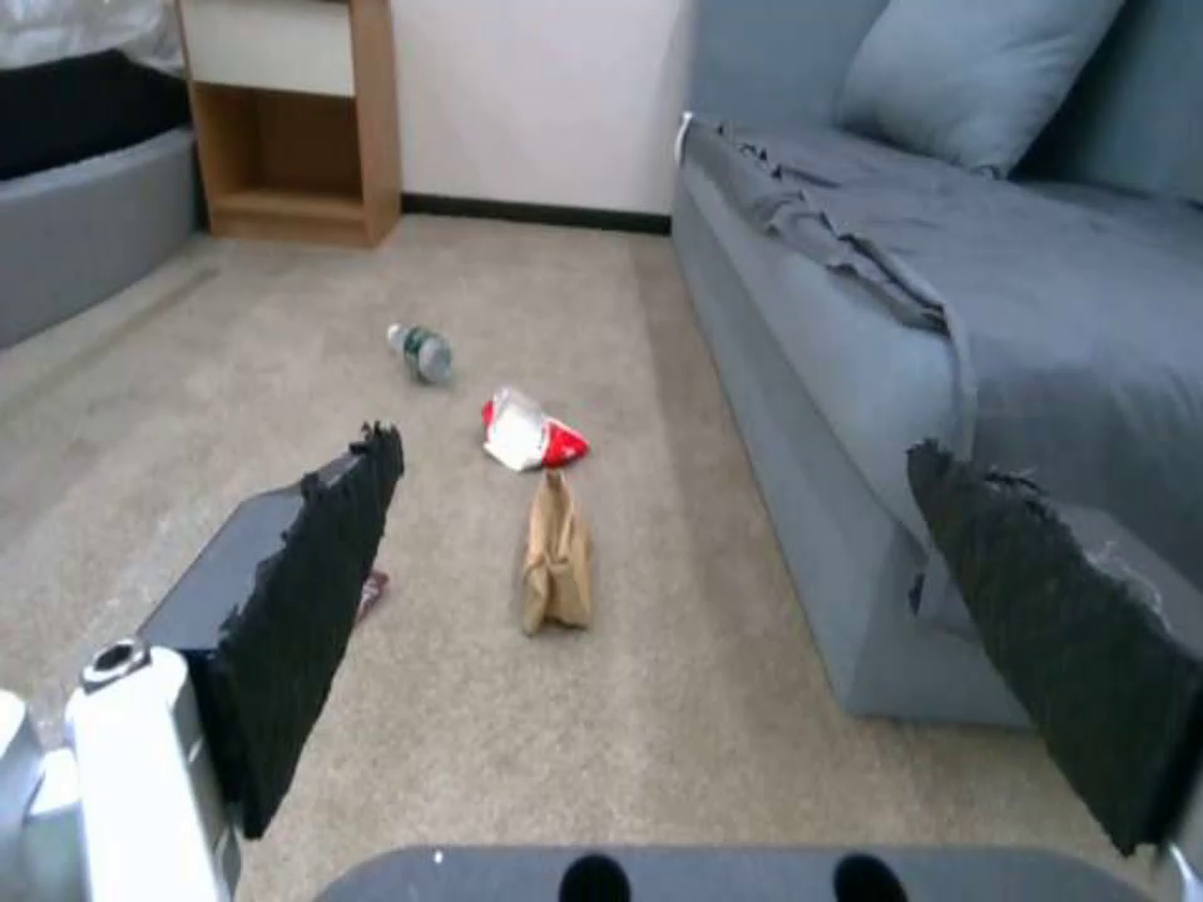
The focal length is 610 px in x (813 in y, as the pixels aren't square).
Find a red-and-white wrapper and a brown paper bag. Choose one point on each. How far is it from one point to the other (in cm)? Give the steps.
Red-and-white wrapper: pixel (528, 440), depth ≈ 88.6 cm
Brown paper bag: pixel (558, 543), depth ≈ 69.8 cm
Gap in the image plane ≈ 10.8 cm
Depth gap = 88.6 − 69.8 = 18.8 cm
Total distance = √(gap in the image plane² + depth gap²) = √(10.8² + 18.8²) = 21.7 cm
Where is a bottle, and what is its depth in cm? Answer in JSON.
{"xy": [424, 348], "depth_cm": 101.2}
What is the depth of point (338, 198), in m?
1.59
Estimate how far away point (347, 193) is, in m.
1.64
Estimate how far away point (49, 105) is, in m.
1.07
